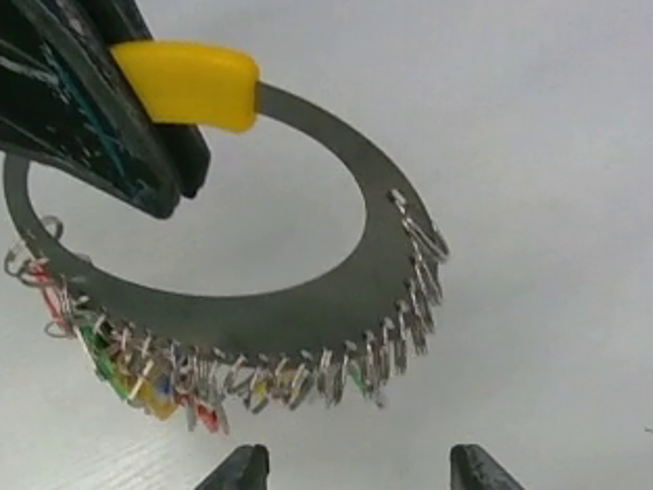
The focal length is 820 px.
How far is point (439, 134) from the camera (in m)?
0.422
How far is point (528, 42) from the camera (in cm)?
44.1
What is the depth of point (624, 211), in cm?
40.8
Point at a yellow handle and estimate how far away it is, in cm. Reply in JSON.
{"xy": [184, 82], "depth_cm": 16.7}
